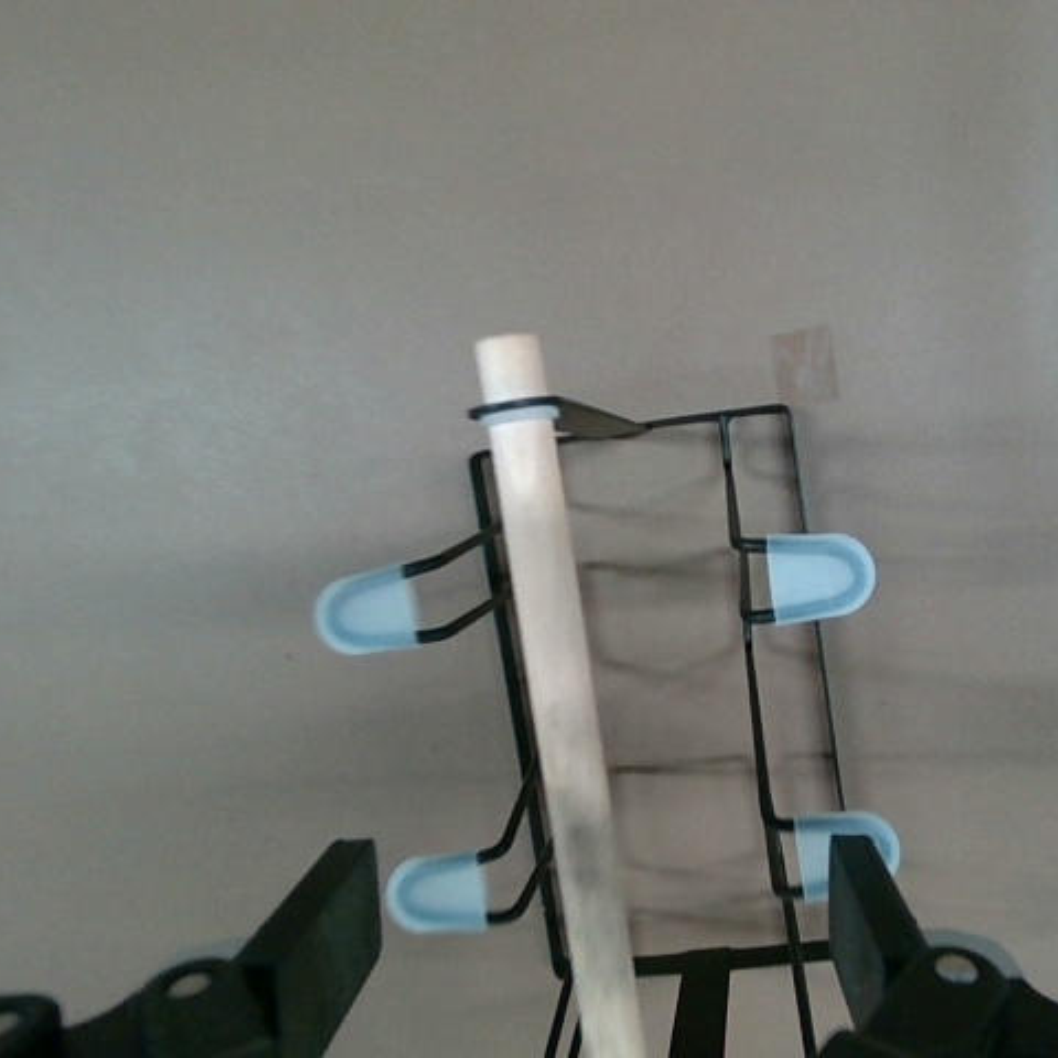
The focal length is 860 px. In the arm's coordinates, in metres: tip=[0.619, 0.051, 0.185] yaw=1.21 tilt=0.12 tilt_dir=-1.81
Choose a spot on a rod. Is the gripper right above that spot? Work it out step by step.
Rod: pixel (558, 704)
Spot straight below the gripper: (621, 820)
Error right in the picture ≈ -0.012 m
Error up in the picture ≈ 0.026 m
Picture right, in the arm's axes = (cos(yaw), sin(yaw)) = (cos(1.21), sin(1.21)) = (0.353, 0.936)
Picture up, in the arm's axes = (-sin(yaw), cos(yaw)) = (-0.936, 0.353)
Move = error right * picture right + error up * picture up = -0.012 * (0.353, 0.936) + 0.026 * (-0.936, 0.353) = (-0.029, -0.002) m
New position = tip + move = (0.619, 0.051) + (-0.029, -0.002) = (0.590, 0.049) m
Length of the move = sqrt((-0.029)^2 + (-0.002)^2) = 0.029 m
Lined up (within 0.02 m)? 0.029 >= 0.02, so no
